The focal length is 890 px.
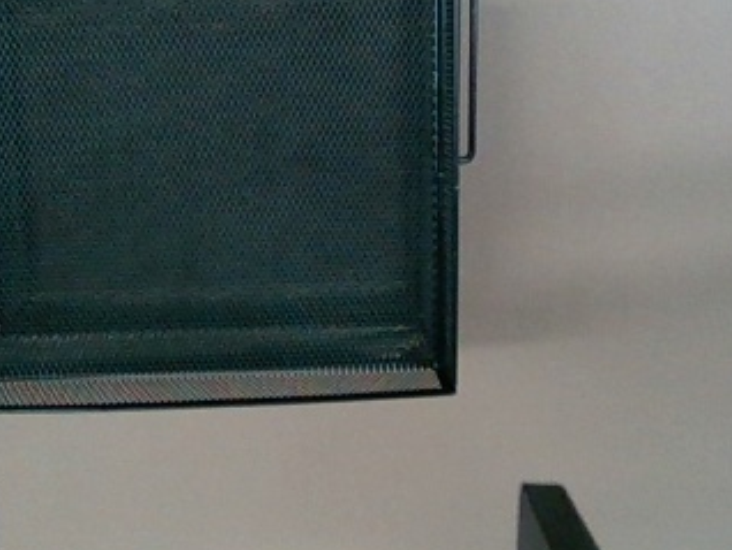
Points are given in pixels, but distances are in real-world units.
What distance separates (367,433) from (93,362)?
212 mm

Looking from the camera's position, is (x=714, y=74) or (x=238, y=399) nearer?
(x=238, y=399)

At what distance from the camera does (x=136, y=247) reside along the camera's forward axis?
0.54 metres

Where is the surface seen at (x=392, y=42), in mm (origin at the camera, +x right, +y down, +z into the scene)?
(15, -138, 520)

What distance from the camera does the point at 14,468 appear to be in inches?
22.91

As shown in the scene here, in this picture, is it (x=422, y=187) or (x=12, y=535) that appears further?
(x=12, y=535)

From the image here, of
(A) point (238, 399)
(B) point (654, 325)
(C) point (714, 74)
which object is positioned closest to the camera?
(A) point (238, 399)

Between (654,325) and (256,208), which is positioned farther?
(654,325)

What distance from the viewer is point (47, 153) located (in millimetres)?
521

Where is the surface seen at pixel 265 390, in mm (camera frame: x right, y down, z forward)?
(-47, 53, 420)

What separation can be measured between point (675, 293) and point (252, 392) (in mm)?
305

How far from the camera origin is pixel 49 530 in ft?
1.96

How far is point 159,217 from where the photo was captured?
0.54 m

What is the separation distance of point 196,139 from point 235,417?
183 mm

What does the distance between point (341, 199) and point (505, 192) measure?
0.10 meters

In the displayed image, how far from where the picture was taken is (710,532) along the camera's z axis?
63.7cm

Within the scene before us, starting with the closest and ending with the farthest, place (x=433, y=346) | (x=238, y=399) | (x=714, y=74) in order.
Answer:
(x=238, y=399), (x=433, y=346), (x=714, y=74)

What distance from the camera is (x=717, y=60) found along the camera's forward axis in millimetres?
546

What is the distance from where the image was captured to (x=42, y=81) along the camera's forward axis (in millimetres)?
507

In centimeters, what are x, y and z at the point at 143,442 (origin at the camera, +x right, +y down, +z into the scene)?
(-14.4, 10.8, 58.4)

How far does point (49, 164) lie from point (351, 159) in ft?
0.60

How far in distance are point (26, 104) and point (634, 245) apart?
384 millimetres

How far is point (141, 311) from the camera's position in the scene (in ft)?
1.80
